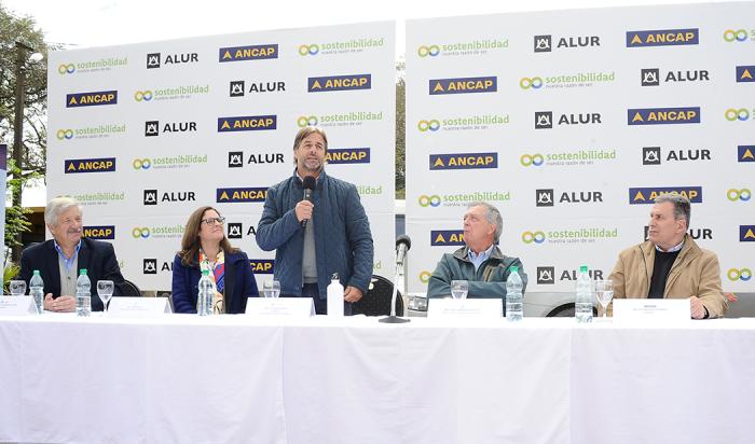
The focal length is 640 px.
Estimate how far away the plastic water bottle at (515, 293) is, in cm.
245.3
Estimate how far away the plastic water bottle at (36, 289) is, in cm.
286.7
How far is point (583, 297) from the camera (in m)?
2.377
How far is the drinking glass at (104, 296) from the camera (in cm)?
288.0
